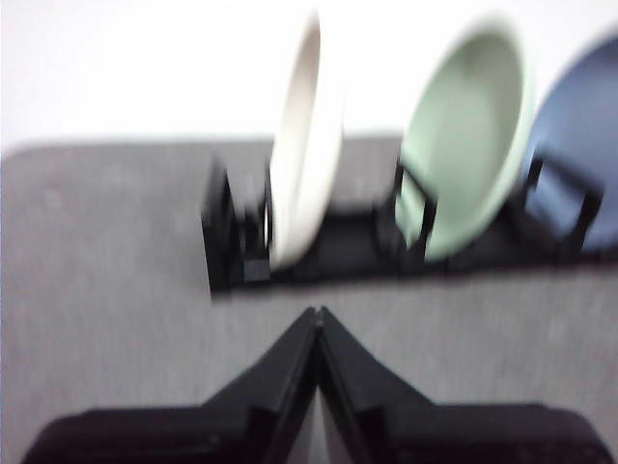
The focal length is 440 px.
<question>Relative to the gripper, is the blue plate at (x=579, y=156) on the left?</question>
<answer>No</answer>
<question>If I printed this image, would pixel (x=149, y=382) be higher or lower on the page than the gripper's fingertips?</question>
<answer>Lower</answer>
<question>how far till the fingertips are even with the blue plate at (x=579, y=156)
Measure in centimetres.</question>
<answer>34.8 cm</answer>
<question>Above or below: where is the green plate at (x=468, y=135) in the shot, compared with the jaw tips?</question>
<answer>Above</answer>
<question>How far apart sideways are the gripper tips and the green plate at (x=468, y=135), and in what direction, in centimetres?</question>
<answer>Right 14.2 cm</answer>
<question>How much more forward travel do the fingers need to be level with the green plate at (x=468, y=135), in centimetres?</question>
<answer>30.1 cm</answer>
